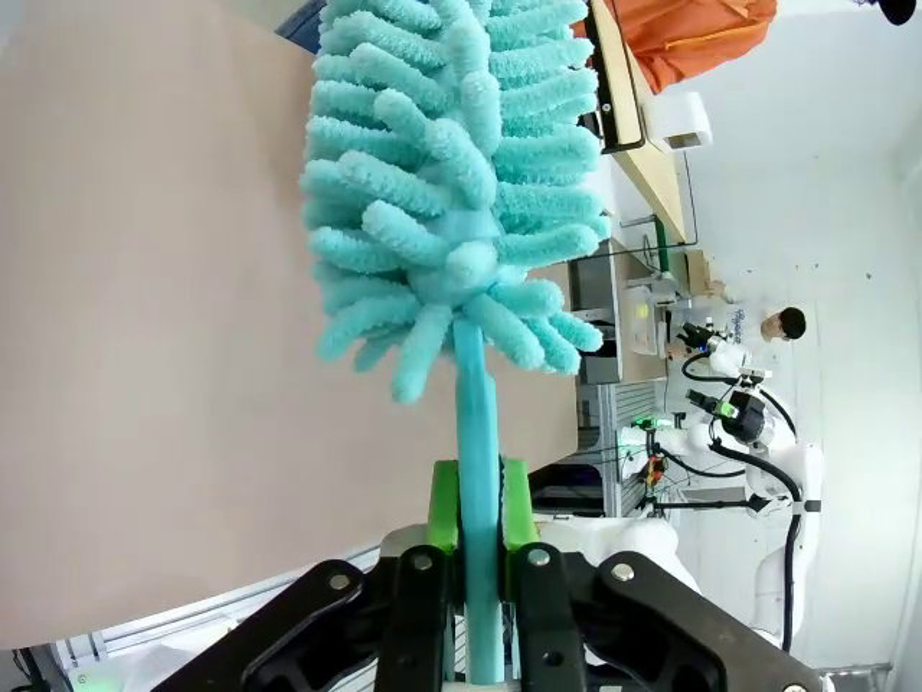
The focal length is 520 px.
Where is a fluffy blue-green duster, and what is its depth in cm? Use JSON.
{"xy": [450, 154], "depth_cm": 11.0}
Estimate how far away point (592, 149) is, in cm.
11.9
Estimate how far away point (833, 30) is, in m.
1.568
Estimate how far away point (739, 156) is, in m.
3.047
